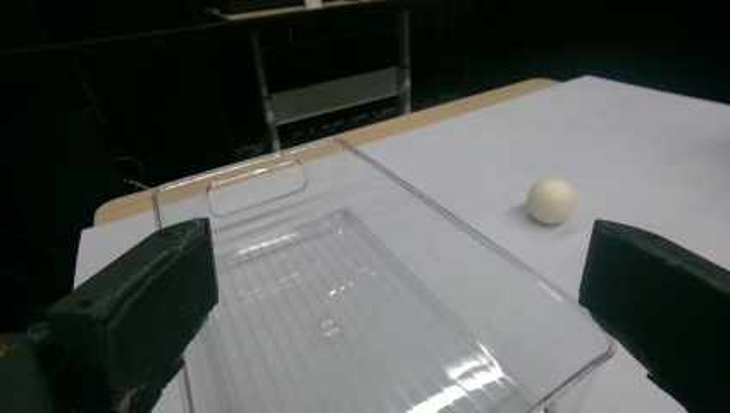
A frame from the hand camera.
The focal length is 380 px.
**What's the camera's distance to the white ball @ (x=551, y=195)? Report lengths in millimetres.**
314 mm

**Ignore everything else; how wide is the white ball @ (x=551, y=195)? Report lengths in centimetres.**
3.8 cm

